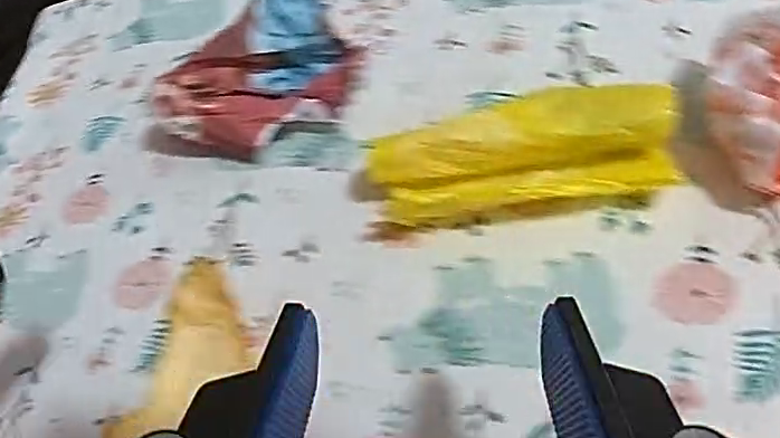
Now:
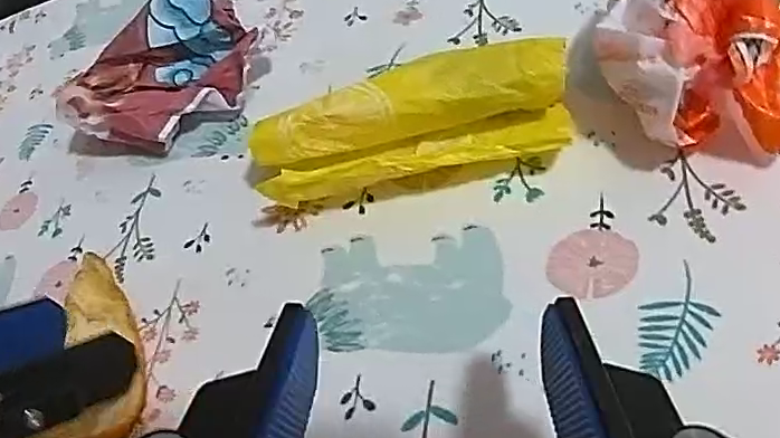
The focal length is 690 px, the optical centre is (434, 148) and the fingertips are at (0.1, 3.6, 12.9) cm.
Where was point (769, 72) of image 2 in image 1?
out of view
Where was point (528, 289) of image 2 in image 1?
[637, 314]
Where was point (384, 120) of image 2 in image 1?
[506, 149]
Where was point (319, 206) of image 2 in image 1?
[430, 225]
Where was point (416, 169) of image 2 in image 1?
[535, 197]
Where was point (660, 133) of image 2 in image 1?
[756, 180]
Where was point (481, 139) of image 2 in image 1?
[592, 173]
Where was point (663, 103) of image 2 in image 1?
[766, 154]
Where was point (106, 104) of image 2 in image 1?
[199, 105]
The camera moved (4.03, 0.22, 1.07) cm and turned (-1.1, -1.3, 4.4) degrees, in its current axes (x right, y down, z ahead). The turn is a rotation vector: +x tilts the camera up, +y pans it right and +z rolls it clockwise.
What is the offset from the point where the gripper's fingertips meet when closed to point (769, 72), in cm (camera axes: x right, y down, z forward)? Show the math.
In image 1: out of view, so can't triangulate
Depth by eye ≈ 15.8 cm
Right of the camera ≈ 8.4 cm
Down from the camera ≈ -1.9 cm
Offset = (right, down, depth) − fingertips = (8.4, -1.9, 15.8) − (0.1, 3.6, 12.9) = (8.3, -5.5, 2.9) cm
Is that point where the fingertips would close? no
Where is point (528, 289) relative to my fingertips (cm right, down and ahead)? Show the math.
In image 1: (637, 314)
Lens distortion: too large to triangulate
Depth by eye ≈ 16.9 cm
Right of the camera = (x − centre x) × depth ÷ focal length = (528 − 434) × 16.9 ÷ 690 = 2.3 cm
Down from the camera = (y − centre y) × depth ÷ focal length = (289 − 148) × 16.9 ÷ 690 = 3.5 cm
Offset = (right, down, depth) − fingertips = (2.3, 3.5, 16.9) − (0.1, 3.6, 12.9) = (2.2, -0.1, 4.0) cm
Is that point where the fingertips would close? no
